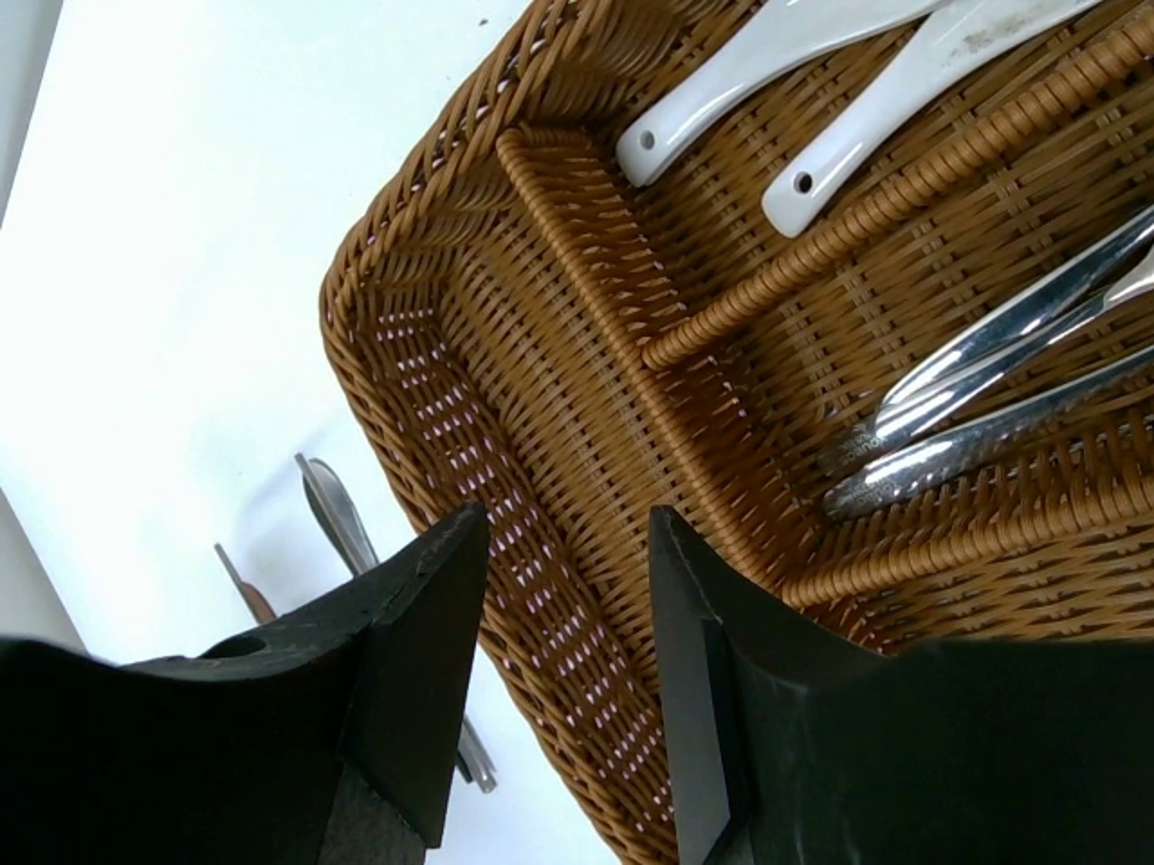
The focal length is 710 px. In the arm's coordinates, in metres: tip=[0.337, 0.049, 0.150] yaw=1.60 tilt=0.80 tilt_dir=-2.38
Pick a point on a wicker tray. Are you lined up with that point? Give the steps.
Wicker tray: pixel (570, 350)
Going straight down, the gripper lands at: (784, 393)
Error right in the image ≈ -0.091 m
Error up in the image ≈ 0.006 m
Image right, in the arm's axes = (cos(yaw), sin(yaw)) = (cos(1.60), sin(1.60)) = (-0.029, 1.000)
Image up, in the arm's axes = (-sin(yaw), cos(yaw)) = (-1.000, -0.029)
Move = error right * image right + error up * image up = -0.091 * (-0.029, 1.000) + 0.006 * (-1.000, -0.029) = (-0.003, -0.091) m
Target = tip + move = (0.337, 0.049) + (-0.003, -0.091) = (0.334, -0.042) m
Distance to move = sqrt((-0.003)^2 + (-0.091)^2) = 0.091 m
Lined up (within 0.02 m)? 0.091 >= 0.02, so no
